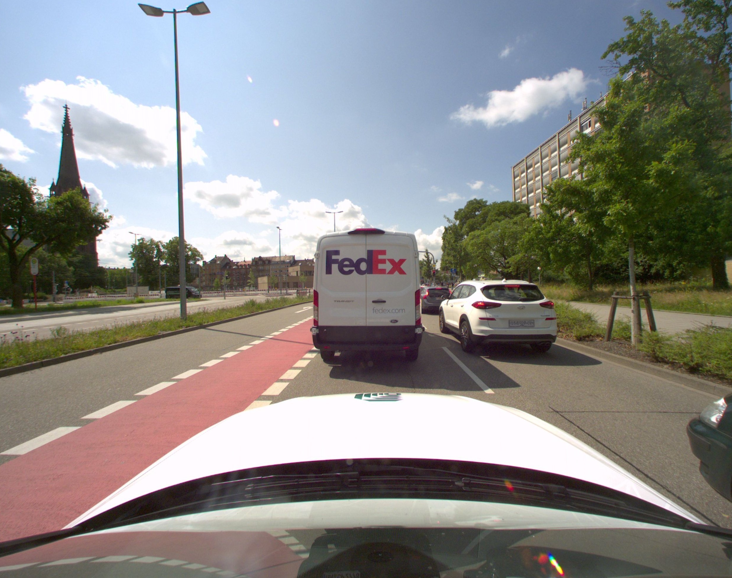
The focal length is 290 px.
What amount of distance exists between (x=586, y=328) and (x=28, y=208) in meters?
35.6

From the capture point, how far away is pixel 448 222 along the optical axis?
20.4 meters

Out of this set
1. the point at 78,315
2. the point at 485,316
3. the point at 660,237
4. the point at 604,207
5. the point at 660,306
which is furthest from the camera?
the point at 78,315

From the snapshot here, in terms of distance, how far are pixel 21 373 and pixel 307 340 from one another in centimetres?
535

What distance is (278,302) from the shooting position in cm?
1970

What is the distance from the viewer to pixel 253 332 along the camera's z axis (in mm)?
9592

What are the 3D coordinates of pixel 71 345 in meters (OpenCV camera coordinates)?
(-6.83, 1.30, 6.85)

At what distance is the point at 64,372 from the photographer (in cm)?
538

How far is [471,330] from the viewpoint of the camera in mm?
5997

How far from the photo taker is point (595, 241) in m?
6.17

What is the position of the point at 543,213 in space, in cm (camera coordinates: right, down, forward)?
(1161, -490, 1828)

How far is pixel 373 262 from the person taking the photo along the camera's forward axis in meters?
5.06

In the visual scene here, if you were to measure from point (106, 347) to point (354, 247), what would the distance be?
6640 millimetres

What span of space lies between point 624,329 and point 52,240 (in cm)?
3625

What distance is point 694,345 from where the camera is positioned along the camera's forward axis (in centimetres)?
445

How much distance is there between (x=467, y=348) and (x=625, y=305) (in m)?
11.5

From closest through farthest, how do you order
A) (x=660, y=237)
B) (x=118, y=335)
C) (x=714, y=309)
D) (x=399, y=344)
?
(x=399, y=344)
(x=118, y=335)
(x=714, y=309)
(x=660, y=237)

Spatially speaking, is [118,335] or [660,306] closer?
[118,335]

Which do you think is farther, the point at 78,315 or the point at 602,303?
the point at 78,315

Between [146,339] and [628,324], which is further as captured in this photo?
[146,339]

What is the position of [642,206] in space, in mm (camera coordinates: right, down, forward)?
(5510, -1632, 5516)

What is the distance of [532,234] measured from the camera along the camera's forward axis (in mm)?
17360

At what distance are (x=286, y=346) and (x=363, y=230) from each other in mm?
3862
